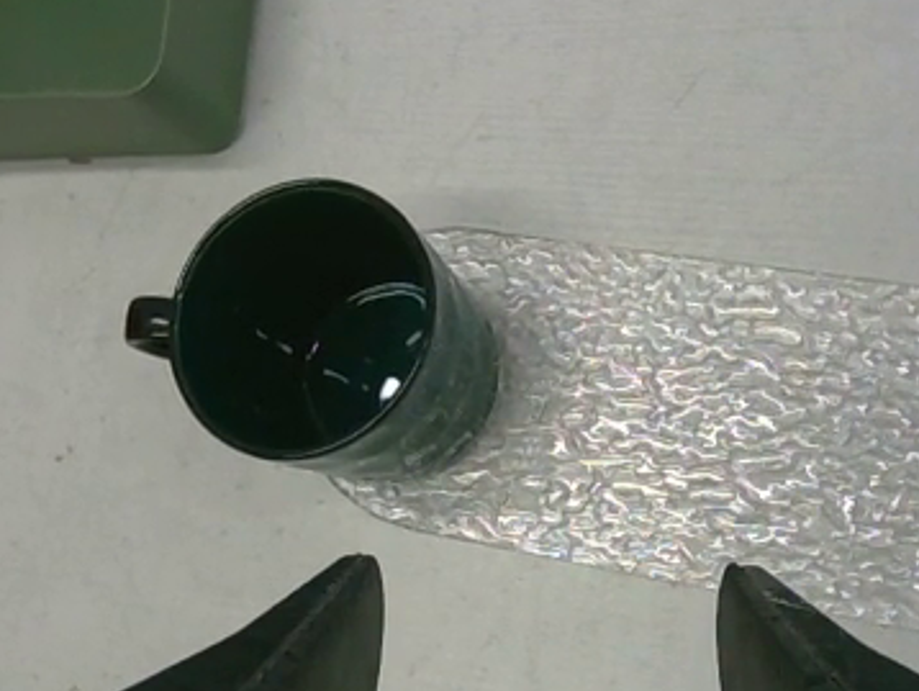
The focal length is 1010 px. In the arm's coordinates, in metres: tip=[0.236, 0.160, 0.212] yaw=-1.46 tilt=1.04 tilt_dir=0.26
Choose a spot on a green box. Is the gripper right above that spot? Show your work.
Green box: at (88, 47)
Spot straight below the gripper: (699, 602)
Error right in the picture ≈ -0.266 m
Error up in the picture ≈ 0.242 m
Picture right, in the arm's axes = (cos(yaw), sin(yaw)) = (cos(-1.46), sin(-1.46)) = (0.111, -0.994)
Picture up, in the arm's axes = (-sin(yaw), cos(yaw)) = (0.994, 0.111)
Move = error right · picture right + error up · picture up = -0.266 · (0.111, -0.994) + 0.242 · (0.994, 0.111) = (0.211, 0.291) m
Goal = tip + move = (0.236, 0.160) + (0.211, 0.291) = (0.447, 0.451) m
Length of the move = √(0.211² + 0.291²) = 0.359 m
Lined up (within 0.02 m)? 0.359 ≥ 0.02, so no
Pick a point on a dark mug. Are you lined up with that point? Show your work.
Dark mug: at (322, 342)
Spot straight below the gripper: (699, 602)
Error right in the picture ≈ -0.142 m
Error up in the picture ≈ 0.097 m
Picture right, in the arm's axes = (cos(yaw), sin(yaw)) = (cos(-1.46), sin(-1.46)) = (0.111, -0.994)
Picture up, in the arm's axes = (-sin(yaw), cos(yaw)) = (0.994, 0.111)
Move = error right · picture right + error up · picture up = -0.142 · (0.111, -0.994) + 0.097 · (0.994, 0.111) = (0.081, 0.152) m
Goal = tip + move = (0.236, 0.160) + (0.081, 0.152) = (0.317, 0.312) m
Length of the move = √(0.081² + 0.152²) = 0.172 m
Lined up (within 0.02 m)? 0.172 ≥ 0.02, so no
